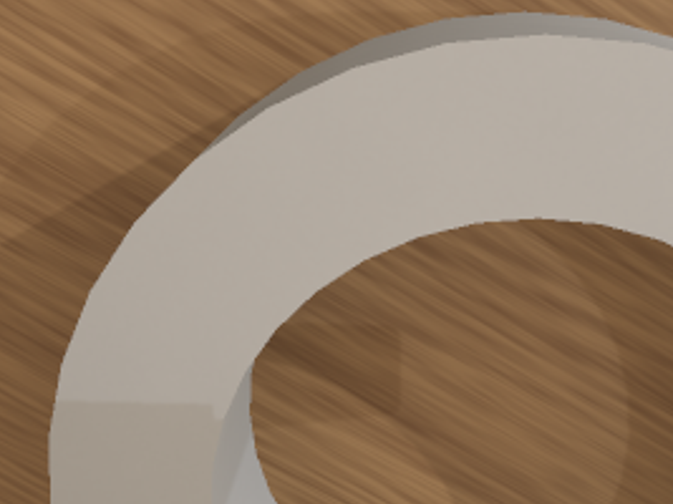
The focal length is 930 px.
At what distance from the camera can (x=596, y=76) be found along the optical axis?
0.093 meters

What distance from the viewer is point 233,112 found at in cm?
12.3

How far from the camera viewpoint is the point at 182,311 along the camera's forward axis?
10.7 cm

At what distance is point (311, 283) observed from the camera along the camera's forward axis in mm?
104

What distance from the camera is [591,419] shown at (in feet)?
0.437

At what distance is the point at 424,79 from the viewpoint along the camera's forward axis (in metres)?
0.095

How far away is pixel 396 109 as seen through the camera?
0.316ft

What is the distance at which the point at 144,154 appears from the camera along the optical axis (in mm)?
126
